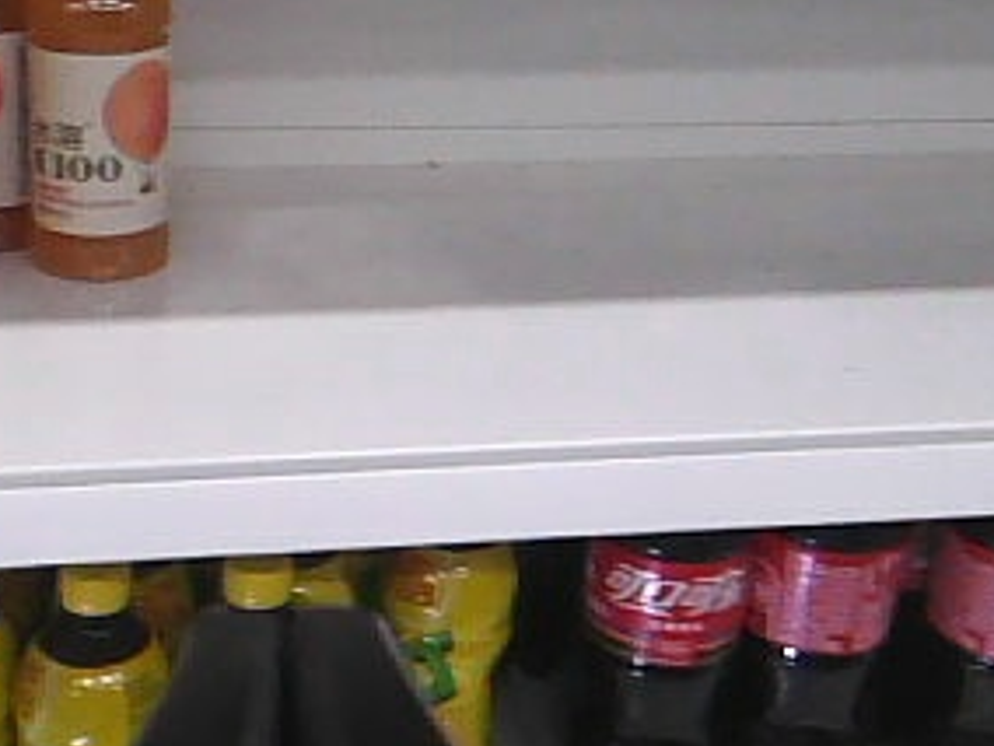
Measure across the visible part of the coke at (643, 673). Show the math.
True span ≈ 6.8 cm
Edge pixels: (576, 664), (715, 684)
Apparent span = √((715 - 576)² + (684 - 664)²) = 140 px
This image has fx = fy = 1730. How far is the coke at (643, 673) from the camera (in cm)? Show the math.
Depth = focal length · true span / apparent span = 1730 · 6.8 / 140 = 84.0 cm
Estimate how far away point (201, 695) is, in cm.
10.2
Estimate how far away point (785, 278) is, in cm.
80.5
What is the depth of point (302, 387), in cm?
68.1
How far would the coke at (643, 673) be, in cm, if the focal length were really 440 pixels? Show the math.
Depth = focal length · true span / apparent span = 440 · 6.8 / 140 = 21.4 cm
